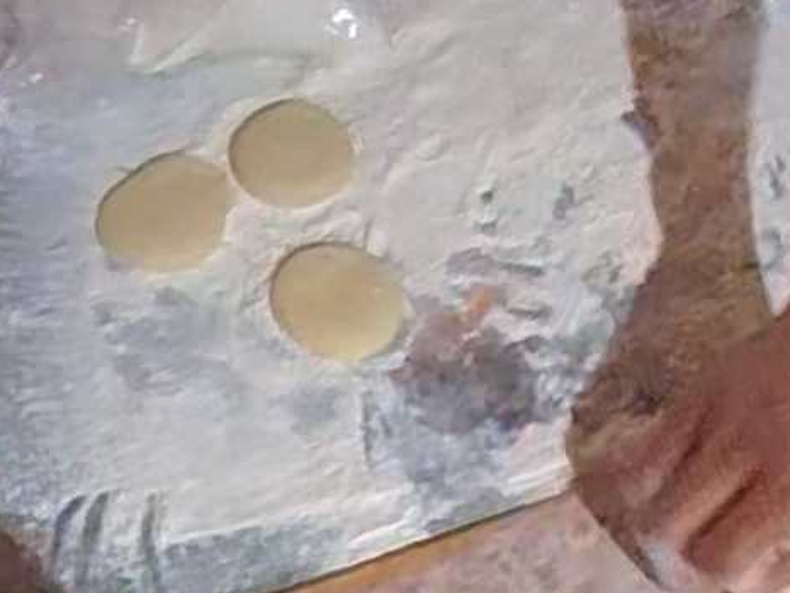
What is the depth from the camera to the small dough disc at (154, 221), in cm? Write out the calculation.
Opposite edges: (96, 210), (230, 210)
Physical span parallel to the image plane ≈ 6.9 cm
Apparent span = 230 - 96 = 134 px
Focal length ≈ 1100 px
Distance = focal length · physical span / apparent span = 1100 · 6.9 / 134 = 56.6 cm
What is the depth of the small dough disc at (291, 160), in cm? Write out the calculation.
Opposite edges: (227, 153), (355, 153)
Physical span parallel to the image plane ≈ 6.9 cm
Apparent span = 355 - 227 = 128 px
Distance = focal length · physical span / apparent span = 1100 · 6.9 / 128 = 59.3 cm
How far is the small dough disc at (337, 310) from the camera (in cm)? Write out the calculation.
Opposite edges: (269, 302), (405, 302)
Physical span parallel to the image plane ≈ 6.7 cm
Apparent span = 405 - 269 = 136 px
Distance = focal length · physical span / apparent span = 1100 · 6.7 / 136 = 54.2 cm
